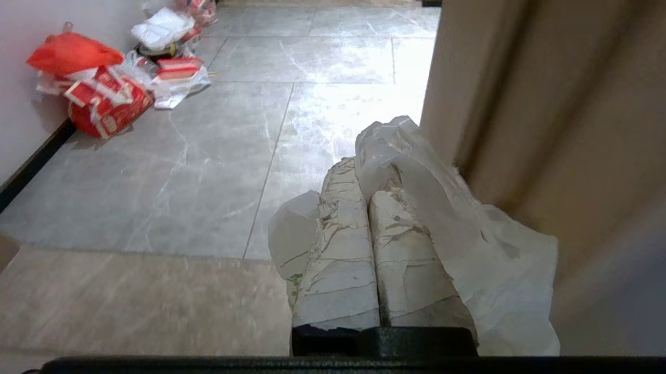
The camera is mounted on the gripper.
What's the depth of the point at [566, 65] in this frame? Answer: 6.7 in
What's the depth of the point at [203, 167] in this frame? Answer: 42.1 in
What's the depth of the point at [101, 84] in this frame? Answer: 42.0 in
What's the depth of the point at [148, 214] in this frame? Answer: 37.5 in
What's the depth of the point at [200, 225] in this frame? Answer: 36.2 in
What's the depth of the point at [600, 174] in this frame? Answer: 7.3 in
